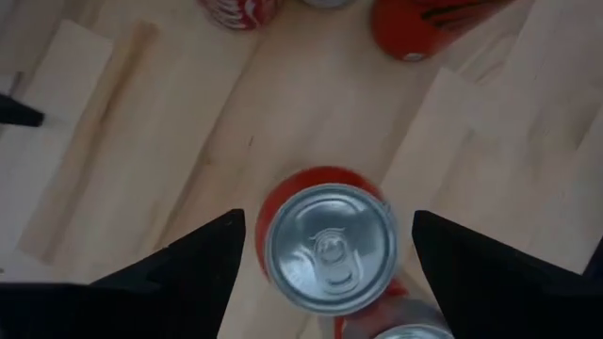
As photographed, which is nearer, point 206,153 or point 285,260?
point 285,260

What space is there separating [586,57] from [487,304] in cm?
30.2

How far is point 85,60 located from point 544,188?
38.8 cm

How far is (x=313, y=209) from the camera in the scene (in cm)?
12.4

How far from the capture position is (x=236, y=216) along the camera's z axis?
98 mm

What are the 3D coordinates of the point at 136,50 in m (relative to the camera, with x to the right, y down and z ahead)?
(-0.128, -0.093, 0.231)

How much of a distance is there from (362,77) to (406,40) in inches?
1.82

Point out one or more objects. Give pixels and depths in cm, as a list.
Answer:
- red can (329, 247): 12.6 cm

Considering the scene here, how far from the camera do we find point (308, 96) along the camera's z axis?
243 mm

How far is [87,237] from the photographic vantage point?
23.5cm

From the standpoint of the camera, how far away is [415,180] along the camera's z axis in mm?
253

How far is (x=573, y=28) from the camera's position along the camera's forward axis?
0.256 meters

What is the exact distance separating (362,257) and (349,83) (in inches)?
6.32

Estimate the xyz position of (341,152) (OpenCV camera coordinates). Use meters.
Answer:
(0.031, -0.016, 0.247)

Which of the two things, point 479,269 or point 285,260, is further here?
point 285,260

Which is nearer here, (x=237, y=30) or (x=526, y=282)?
(x=526, y=282)

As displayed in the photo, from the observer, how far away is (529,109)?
257 millimetres

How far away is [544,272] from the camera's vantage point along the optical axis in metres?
0.064
